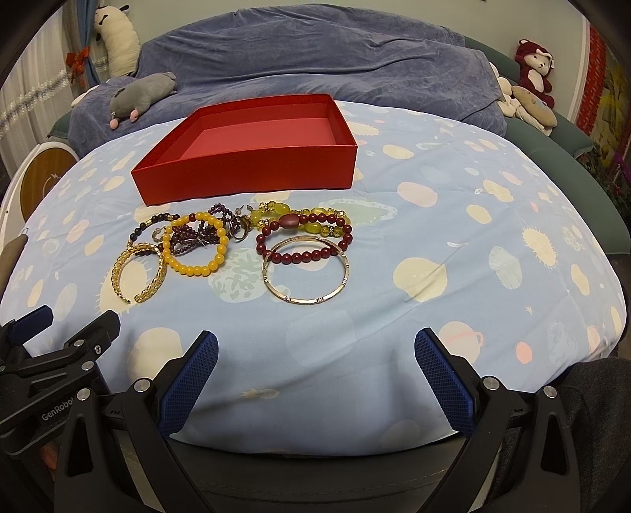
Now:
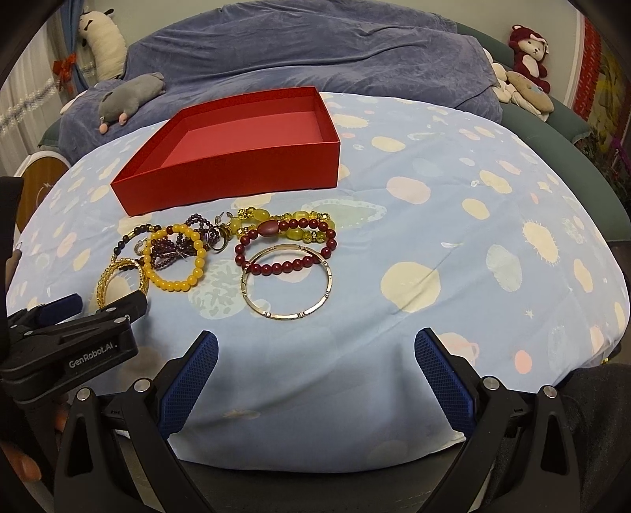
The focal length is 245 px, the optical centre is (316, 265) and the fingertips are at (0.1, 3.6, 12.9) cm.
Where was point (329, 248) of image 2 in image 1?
[345, 242]
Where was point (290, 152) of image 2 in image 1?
[308, 153]
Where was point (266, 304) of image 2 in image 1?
[286, 289]
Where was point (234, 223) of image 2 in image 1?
[255, 215]
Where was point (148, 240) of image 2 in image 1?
[167, 227]
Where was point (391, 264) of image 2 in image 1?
[402, 259]
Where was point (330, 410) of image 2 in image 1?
[347, 390]
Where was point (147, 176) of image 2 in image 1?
[166, 168]
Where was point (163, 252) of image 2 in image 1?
[184, 238]
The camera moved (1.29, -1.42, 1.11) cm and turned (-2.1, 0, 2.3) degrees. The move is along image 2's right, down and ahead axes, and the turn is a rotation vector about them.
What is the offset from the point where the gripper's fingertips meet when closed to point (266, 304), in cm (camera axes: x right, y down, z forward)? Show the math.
Match in image 1: (286, 289)
Lens distortion: small
Corrected for the turn = (286, 289) rotated by (2.1, 0, -2.3) degrees = (287, 281)
Disparity in y = 281 - 304 = -23 px
Pixels from centre = 281 - 265 = 16 px
Depth = (focal length * move down - pixels from centre * move ahead) / disparity = (245 * (-1.42) - 16 * 1.11) / (-23) = (-347.9 - 17.76) / (-23) = -365.66 / (-23) = 15.9 cm
Right of the camera ≈ -3.4 cm
Down from the camera ≈ 2.6 cm
Offset = (right, down, depth) - fingertips = (-3.4, 2.6, 15.9) - (0.1, 3.6, 12.9) = (-3.5, -1.0, 3.0) cm
If I closed now, would that point be between the fingertips? no
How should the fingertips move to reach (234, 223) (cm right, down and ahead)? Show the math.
Match in image 1: (255, 215)
Lens distortion: too large to triangulate
Depth by eye ≈ 19.5 cm
Right of the camera ≈ -6.9 cm
Down from the camera ≈ -3.5 cm
Offset = (right, down, depth) - fingertips = (-6.9, -3.5, 19.5) - (0.1, 3.6, 12.9) = (-7.0, -7.1, 6.6) cm
If I closed now, would that point be between the fingertips? no
